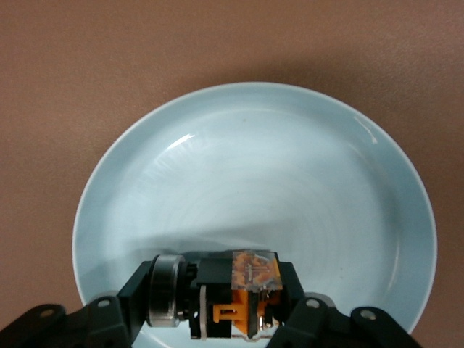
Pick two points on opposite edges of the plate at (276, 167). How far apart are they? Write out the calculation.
Actual size ≈ 16.8 cm
Edge pixels: (86, 184), (432, 215)
Size in pixels = √((432 − 86)² + (215 − 184)²) = 347 px
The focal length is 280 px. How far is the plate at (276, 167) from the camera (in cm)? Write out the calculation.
Depth = focal length × actual size / size in pixels = 280 × 16.8 / 347 = 13.6 cm
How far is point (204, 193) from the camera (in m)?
0.150
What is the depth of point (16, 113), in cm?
14.6
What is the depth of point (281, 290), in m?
0.129
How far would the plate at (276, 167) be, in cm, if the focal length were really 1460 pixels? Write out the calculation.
Depth = focal length × actual size / size in pixels = 1460 × 16.8 / 347 = 70.7 cm
